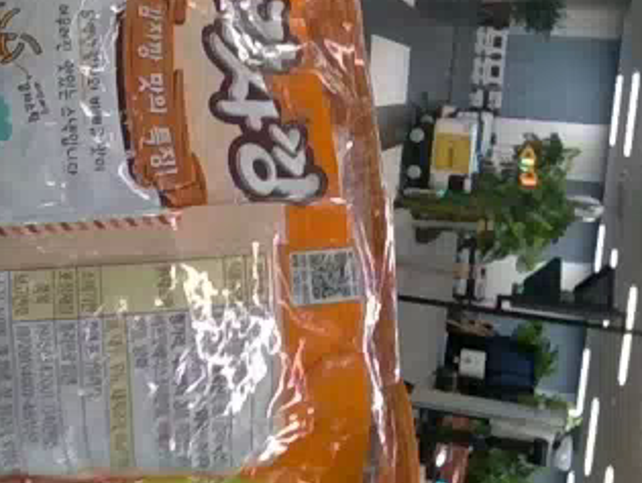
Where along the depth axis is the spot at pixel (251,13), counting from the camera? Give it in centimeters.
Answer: About 20.3 centimeters from the camera.
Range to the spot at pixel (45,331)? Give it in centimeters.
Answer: I'd estimate 18.1 centimeters.
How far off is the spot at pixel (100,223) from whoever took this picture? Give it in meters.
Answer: It's 0.181 meters away.
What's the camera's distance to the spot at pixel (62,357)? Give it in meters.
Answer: I'd estimate 0.183 meters.
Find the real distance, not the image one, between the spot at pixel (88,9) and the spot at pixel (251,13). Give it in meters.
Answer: Roughly 0.042 meters.
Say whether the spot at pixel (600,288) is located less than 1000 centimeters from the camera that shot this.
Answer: Yes
